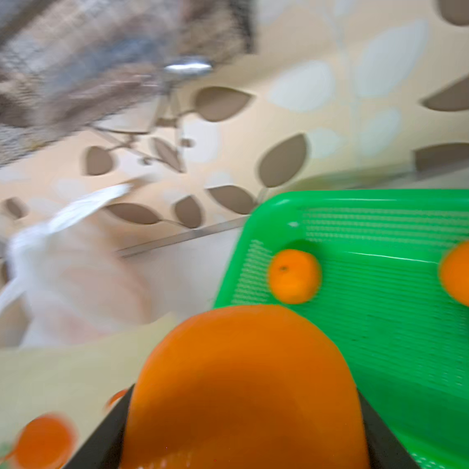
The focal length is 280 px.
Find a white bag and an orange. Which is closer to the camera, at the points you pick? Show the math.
White bag: at (85, 294), depth ≈ 44.3 cm
Orange: at (245, 415), depth ≈ 6.7 cm
Comparison: 6.7 < 44.3
Answer: orange
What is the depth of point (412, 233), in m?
0.332
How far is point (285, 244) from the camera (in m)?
0.439
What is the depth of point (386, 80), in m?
0.342
